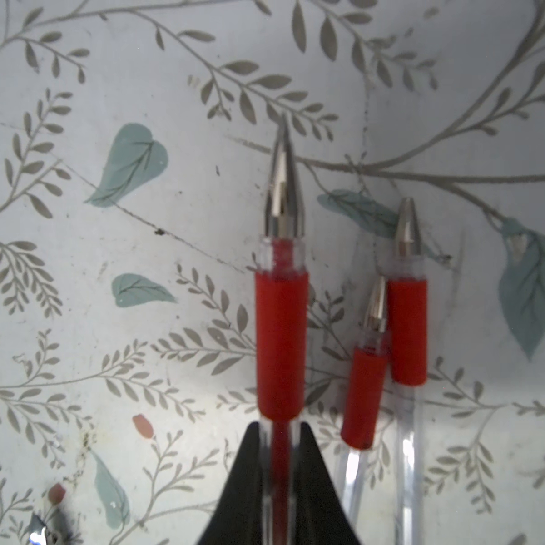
Relative to the camera, the red grip at pixel (407, 292) sits at a depth of 9 cm.
Measured sideways from the fingers, the position of the red grip at pixel (407, 292) is 4 cm right.
